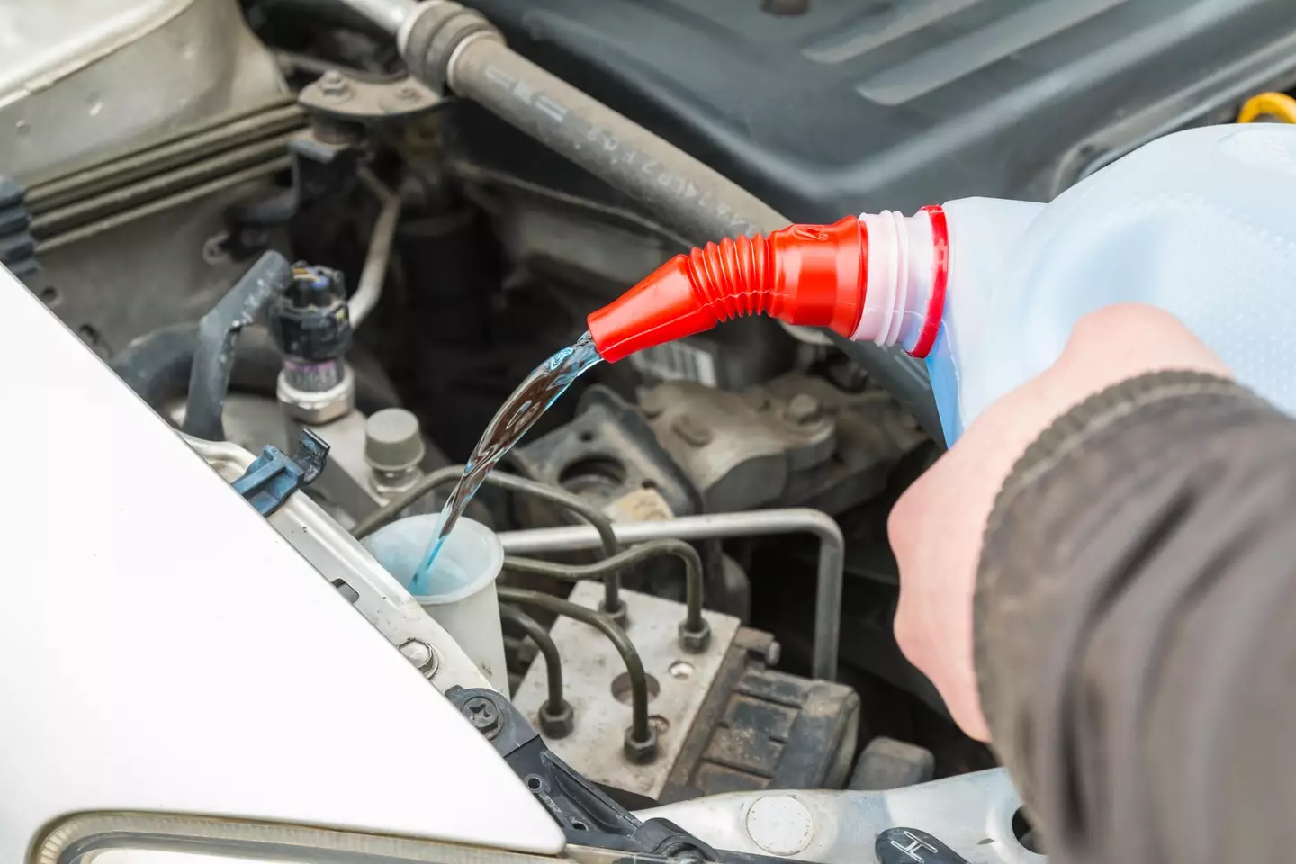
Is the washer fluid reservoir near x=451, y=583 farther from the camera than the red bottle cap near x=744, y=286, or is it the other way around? washer fluid reservoir
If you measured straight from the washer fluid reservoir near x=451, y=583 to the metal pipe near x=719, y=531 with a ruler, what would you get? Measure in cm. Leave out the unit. 15.0
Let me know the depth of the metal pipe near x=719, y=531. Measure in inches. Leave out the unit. 32.0
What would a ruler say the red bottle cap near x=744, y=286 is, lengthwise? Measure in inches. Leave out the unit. 3.8
